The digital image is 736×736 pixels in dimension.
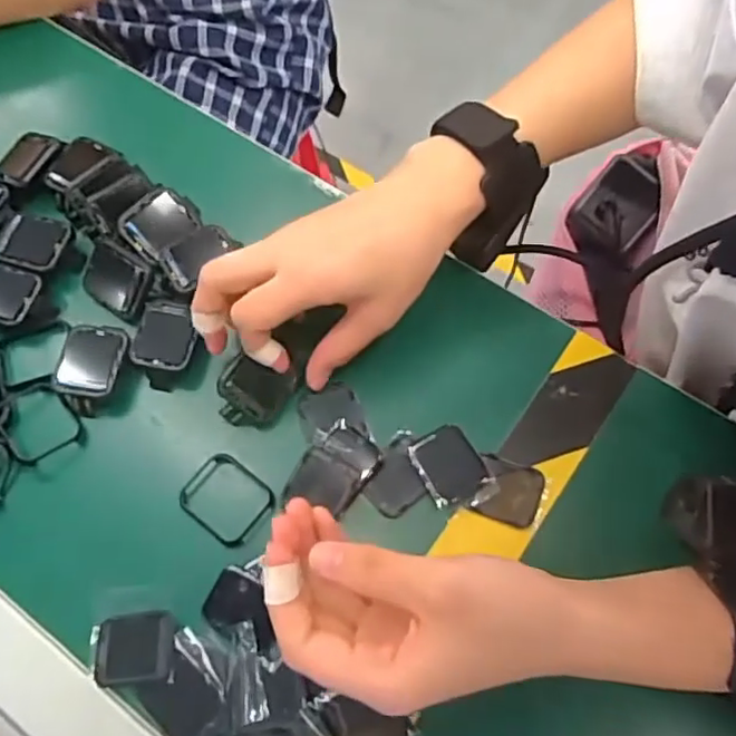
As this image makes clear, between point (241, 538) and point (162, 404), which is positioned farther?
point (162, 404)

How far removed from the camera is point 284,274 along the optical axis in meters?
0.326

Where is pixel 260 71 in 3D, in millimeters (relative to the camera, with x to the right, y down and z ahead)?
(-112, -306, 717)

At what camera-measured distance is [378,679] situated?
0.792ft

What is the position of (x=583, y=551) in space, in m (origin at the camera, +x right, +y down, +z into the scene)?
(0.107, 0.092, 0.328)

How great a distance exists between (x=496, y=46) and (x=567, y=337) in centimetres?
129.6

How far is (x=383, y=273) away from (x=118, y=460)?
7.01 inches

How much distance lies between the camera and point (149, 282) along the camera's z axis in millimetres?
397

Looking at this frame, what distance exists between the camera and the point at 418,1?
1502mm

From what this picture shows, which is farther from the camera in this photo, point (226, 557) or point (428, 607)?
point (226, 557)

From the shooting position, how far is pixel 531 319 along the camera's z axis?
394 millimetres

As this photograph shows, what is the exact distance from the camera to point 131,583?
0.338 meters

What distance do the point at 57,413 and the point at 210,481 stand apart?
0.097 meters

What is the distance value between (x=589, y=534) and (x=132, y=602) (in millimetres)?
233

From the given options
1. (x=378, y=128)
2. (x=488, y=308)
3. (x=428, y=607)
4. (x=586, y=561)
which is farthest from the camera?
(x=378, y=128)

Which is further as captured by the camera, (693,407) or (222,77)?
(222,77)

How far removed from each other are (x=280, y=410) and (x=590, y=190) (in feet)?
0.839

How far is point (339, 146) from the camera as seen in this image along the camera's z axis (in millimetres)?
1371

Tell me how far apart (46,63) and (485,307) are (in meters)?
0.378

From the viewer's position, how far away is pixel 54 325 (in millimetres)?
405

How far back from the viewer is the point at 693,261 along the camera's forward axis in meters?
0.347

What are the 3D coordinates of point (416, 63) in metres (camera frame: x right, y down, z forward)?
(0.104, -0.645, 1.462)

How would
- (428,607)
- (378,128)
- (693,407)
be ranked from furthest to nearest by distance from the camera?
(378,128) → (693,407) → (428,607)
